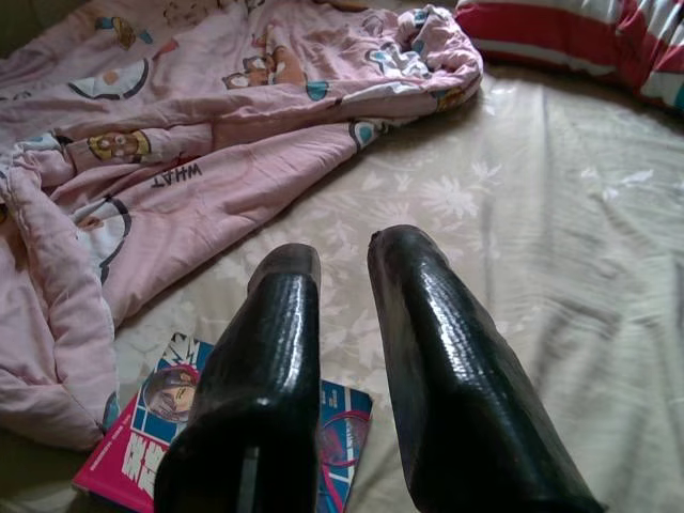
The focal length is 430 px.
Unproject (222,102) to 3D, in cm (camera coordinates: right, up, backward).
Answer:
(-17.5, 23.0, -64.5)

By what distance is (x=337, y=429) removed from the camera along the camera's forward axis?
1.197ft

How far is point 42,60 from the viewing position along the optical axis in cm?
80.6

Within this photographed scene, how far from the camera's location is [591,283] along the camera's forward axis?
510 millimetres

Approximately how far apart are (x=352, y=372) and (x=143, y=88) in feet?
2.173

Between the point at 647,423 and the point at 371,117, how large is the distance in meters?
0.538

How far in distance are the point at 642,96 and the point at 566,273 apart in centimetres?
52.4

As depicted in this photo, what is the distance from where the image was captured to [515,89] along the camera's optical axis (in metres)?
0.862

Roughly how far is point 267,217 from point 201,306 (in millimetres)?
152

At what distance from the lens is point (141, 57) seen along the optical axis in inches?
33.49

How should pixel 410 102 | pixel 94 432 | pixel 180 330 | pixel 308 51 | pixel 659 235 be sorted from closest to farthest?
1. pixel 94 432
2. pixel 180 330
3. pixel 659 235
4. pixel 410 102
5. pixel 308 51

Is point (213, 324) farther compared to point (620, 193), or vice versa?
point (620, 193)

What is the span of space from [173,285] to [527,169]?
1.807ft

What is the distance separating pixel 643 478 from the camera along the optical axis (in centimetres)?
35.2

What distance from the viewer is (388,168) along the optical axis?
2.189 feet

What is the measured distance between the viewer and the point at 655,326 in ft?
1.504

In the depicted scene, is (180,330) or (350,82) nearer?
(180,330)

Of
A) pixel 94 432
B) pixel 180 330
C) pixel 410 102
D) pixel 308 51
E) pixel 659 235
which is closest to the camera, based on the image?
pixel 94 432

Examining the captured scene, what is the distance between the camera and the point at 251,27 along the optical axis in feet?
3.265

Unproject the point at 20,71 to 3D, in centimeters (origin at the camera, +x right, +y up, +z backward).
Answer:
(-58.7, 33.9, -78.7)

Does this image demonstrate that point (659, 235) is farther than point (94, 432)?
Yes

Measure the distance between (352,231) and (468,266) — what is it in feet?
0.510

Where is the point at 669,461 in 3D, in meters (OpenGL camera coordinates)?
(0.284, -0.177, -0.362)
